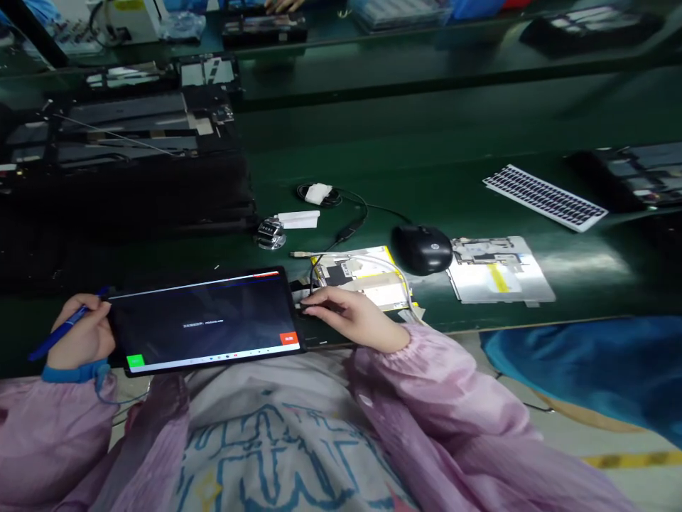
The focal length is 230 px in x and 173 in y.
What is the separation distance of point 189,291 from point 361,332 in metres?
0.215

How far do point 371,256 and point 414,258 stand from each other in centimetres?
6.0

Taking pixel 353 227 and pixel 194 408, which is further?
pixel 353 227

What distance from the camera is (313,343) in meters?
0.324

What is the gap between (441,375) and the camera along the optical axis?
0.287 m

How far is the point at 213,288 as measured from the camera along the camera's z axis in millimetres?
257

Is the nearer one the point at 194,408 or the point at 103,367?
the point at 103,367

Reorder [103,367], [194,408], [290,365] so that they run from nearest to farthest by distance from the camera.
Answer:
[103,367] < [194,408] < [290,365]

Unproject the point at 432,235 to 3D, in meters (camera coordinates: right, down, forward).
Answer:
(0.129, -0.041, 0.420)

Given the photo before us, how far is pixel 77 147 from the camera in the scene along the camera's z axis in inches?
6.19

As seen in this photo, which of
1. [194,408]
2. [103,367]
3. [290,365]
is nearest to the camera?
[103,367]

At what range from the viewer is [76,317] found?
181mm

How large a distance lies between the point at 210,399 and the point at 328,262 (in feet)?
1.000

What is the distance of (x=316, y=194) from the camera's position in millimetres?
418

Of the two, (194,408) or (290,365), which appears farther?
(290,365)

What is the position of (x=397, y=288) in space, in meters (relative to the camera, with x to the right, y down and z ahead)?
(0.078, 0.065, 0.395)

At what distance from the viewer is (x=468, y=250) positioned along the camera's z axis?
452 mm

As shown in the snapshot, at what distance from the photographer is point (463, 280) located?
433 mm

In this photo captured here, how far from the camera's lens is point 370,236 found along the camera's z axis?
42.2 cm

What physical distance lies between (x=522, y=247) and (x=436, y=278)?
161 millimetres

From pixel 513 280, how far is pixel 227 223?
0.453 meters

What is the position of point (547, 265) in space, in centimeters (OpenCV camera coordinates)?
(29.9, 2.0, 48.2)

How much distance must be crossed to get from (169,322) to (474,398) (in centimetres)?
37.8
